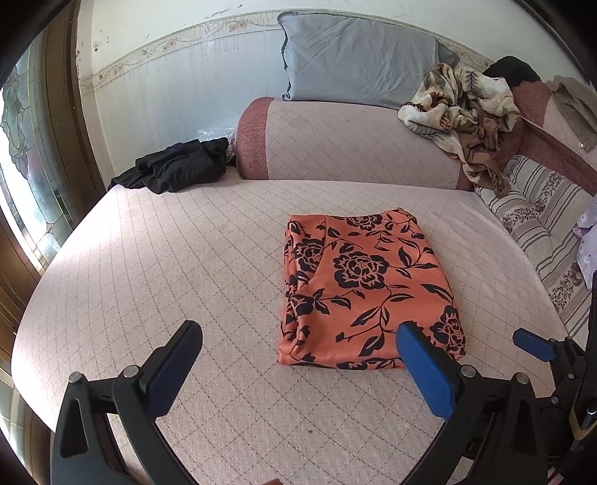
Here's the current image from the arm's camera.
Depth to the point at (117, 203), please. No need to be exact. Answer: Roughly 62 cm.
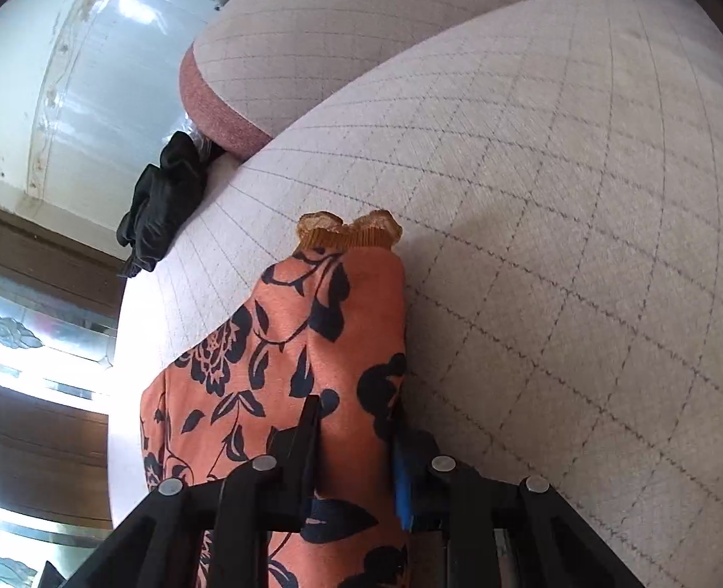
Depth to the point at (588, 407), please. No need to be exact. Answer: Roughly 9 cm.
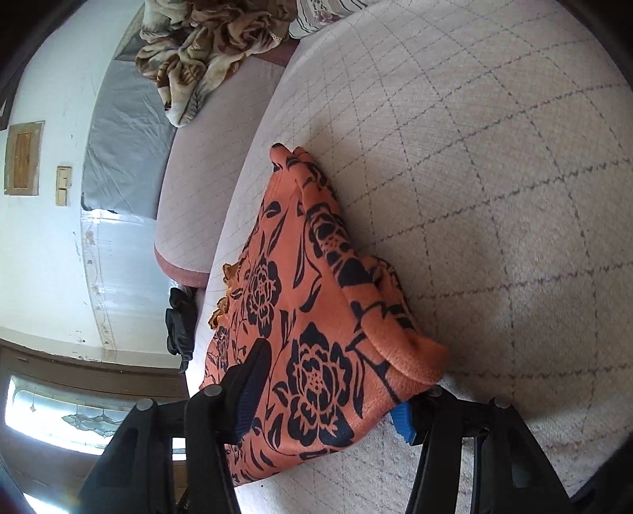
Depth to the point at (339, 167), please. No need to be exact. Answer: Roughly 17 cm.
